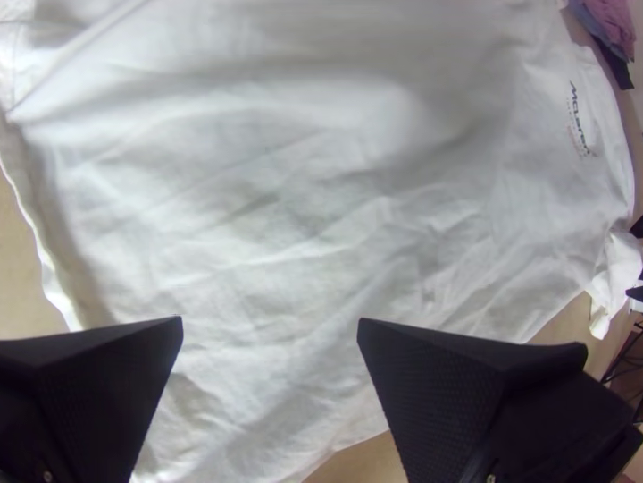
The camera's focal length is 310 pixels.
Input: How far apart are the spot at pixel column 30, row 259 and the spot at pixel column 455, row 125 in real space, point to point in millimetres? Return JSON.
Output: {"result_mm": 272}
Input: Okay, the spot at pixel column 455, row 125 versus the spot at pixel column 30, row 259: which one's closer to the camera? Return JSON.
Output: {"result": "spot at pixel column 30, row 259"}
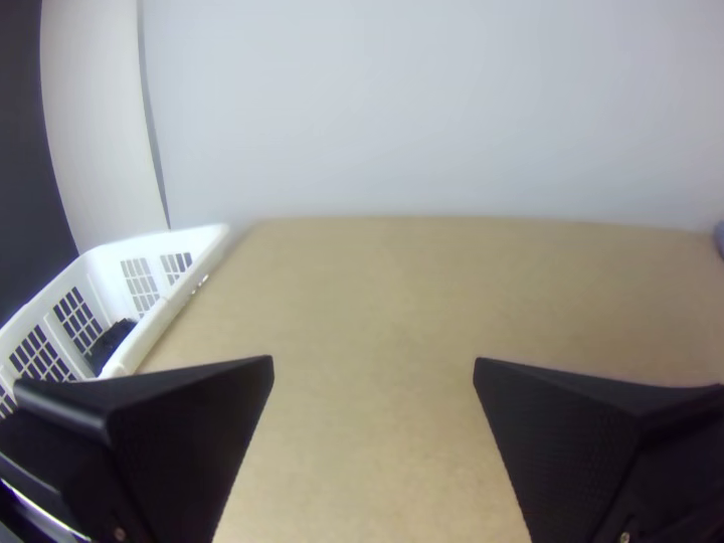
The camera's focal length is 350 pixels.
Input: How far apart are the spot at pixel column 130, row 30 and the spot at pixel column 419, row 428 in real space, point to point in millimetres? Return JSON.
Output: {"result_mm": 1102}
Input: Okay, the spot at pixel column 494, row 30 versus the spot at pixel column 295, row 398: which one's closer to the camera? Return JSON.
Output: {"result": "spot at pixel column 295, row 398"}
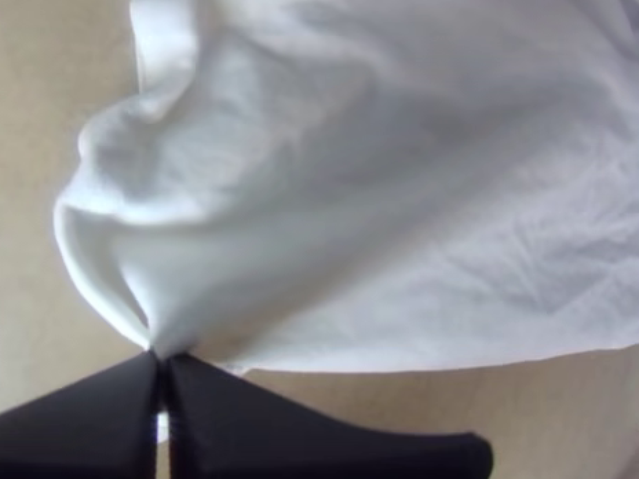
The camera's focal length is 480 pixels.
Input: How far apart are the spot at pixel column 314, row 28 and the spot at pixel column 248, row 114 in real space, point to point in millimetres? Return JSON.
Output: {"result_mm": 35}
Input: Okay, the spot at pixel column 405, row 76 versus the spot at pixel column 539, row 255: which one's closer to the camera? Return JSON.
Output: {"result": "spot at pixel column 405, row 76"}
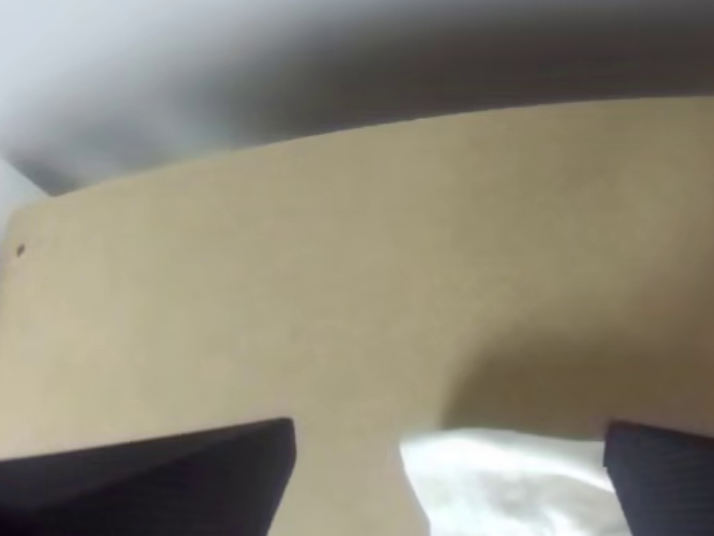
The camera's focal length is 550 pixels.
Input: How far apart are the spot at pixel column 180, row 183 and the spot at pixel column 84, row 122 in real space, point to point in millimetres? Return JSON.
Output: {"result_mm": 432}
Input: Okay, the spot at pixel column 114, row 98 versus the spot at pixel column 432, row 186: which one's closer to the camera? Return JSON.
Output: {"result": "spot at pixel column 432, row 186"}
